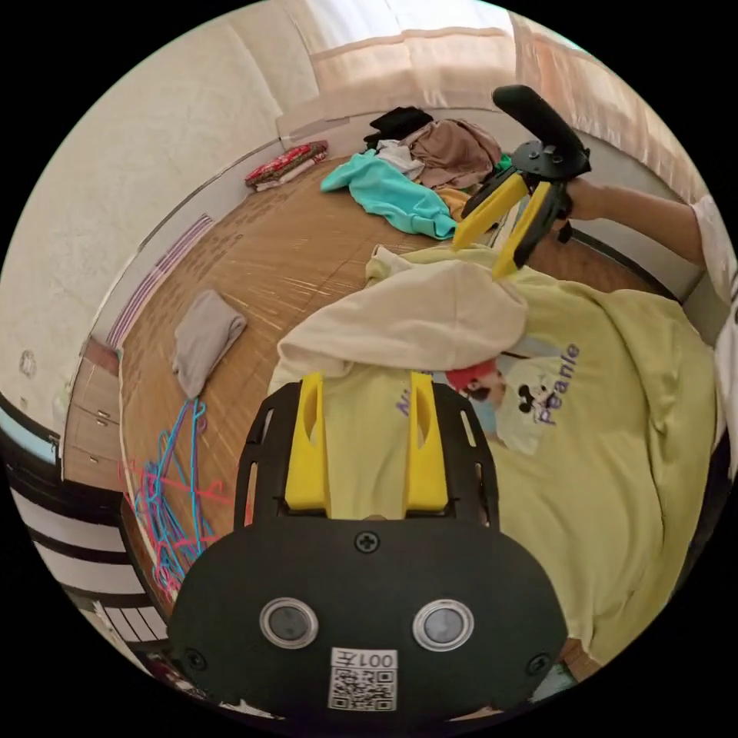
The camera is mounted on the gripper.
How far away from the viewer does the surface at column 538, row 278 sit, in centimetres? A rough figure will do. Roughly 24 cm
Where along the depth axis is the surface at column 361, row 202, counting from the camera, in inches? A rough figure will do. Roughly 22 in
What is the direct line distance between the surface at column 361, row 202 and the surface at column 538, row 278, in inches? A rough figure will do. Roughly 23 in
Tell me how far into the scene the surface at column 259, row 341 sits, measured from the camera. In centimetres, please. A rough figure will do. Roughly 41 cm
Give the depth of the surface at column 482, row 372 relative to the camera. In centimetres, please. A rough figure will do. Roughly 24 cm
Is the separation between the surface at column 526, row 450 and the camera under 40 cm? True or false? True
